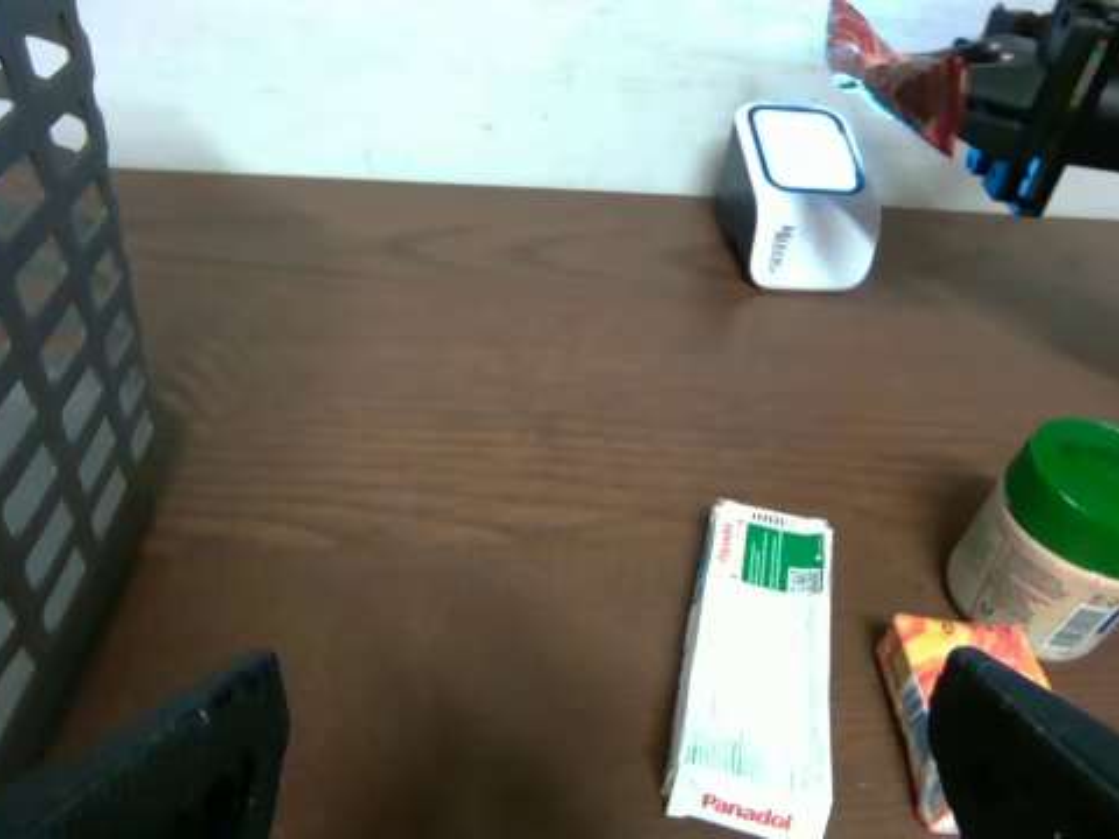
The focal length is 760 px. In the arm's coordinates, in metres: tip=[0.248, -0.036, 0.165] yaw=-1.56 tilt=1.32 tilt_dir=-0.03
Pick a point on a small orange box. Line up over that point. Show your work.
Small orange box: at (922, 639)
Spot straight below the gripper: below the image
Gap right in the image: about 0.139 m
Gap up in the image: about 0.114 m
Image right, in the arm's axes = (cos(yaw), sin(yaw)) = (cos(-1.56), sin(-1.56)) = (0.011, -1.000)
Image up, in the arm's axes = (-sin(yaw), cos(yaw)) = (1.000, 0.011)
Move = gap right * image right + gap up * image up = 0.139 * (0.011, -1.000) + 0.114 * (1.000, 0.011) = (0.116, -0.138) m
Goal = tip + move = (0.248, -0.036) + (0.116, -0.138) = (0.364, -0.174) m
Distance to move = sqrt(0.116^2 + (-0.138)^2) = 0.180 m
Lined up before moving (within 0.02 m)? 0.180 >= 0.02, so no
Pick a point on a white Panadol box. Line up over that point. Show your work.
White Panadol box: at (751, 742)
Spot straight below the gripper: below the image
Gap right in the image: about 0.070 m
Gap up in the image: about 0.073 m
Image right, in the arm's axes = (cos(yaw), sin(yaw)) = (cos(-1.56), sin(-1.56)) = (0.011, -1.000)
Image up, in the arm's axes = (-sin(yaw), cos(yaw)) = (1.000, 0.011)
Move = gap right * image right + gap up * image up = 0.070 * (0.011, -1.000) + 0.073 * (1.000, 0.011) = (0.074, -0.069) m
Goal = tip + move = (0.248, -0.036) + (0.074, -0.069) = (0.322, -0.105) m
Distance to move = sqrt(0.074^2 + (-0.069)^2) = 0.101 m
Lined up before moving (within 0.02 m)? 0.101 >= 0.02, so no
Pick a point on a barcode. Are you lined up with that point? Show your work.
Barcode: at (803, 579)
Spot straight below the gripper: below the image
Gap right in the image: about 0.101 m
Gap up in the image: about 0.144 m
Image right, in the arm's axes = (cos(yaw), sin(yaw)) = (cos(-1.56), sin(-1.56)) = (0.011, -1.000)
Image up, in the arm's axes = (-sin(yaw), cos(yaw)) = (1.000, 0.011)
Move = gap right * image right + gap up * image up = 0.101 * (0.011, -1.000) + 0.144 * (1.000, 0.011) = (0.145, -0.099) m
Goal = tip + move = (0.248, -0.036) + (0.145, -0.099) = (0.393, -0.135) m
Distance to move = sqrt(0.145^2 + (-0.099)^2) = 0.176 m
Lined up (within 0.02 m)? 0.176 >= 0.02, so no
